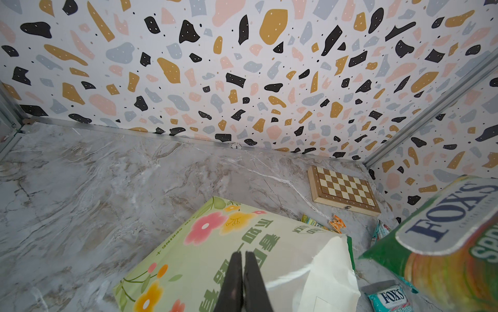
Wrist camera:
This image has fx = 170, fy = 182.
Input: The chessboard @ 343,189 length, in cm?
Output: 24.5
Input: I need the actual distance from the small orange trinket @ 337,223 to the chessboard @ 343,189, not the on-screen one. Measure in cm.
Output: 12.0
